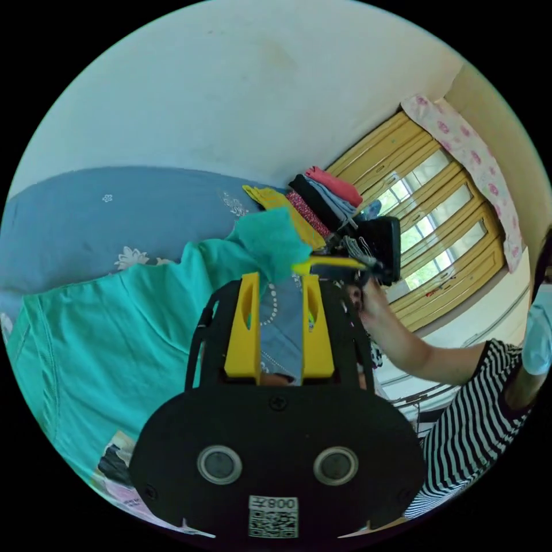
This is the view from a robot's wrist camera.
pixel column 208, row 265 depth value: 306 mm
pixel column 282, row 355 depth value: 339 mm
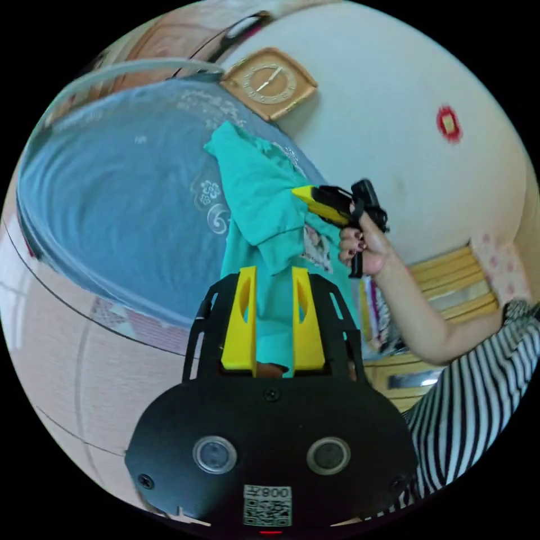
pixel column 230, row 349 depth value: 67 mm
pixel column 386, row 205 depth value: 1156 mm
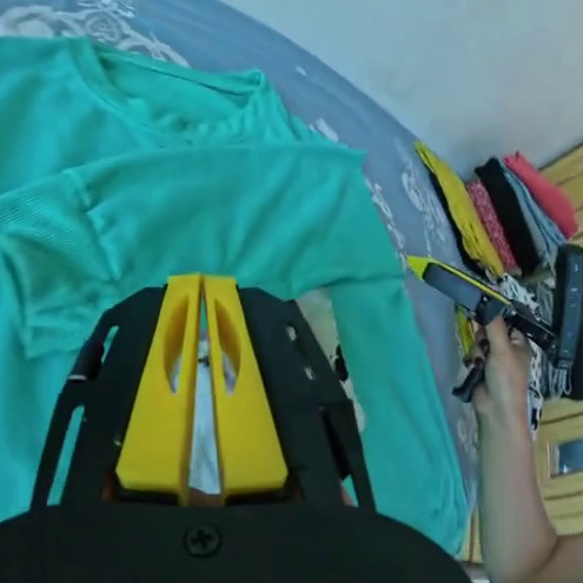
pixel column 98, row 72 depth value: 283 mm
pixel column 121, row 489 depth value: 56 mm
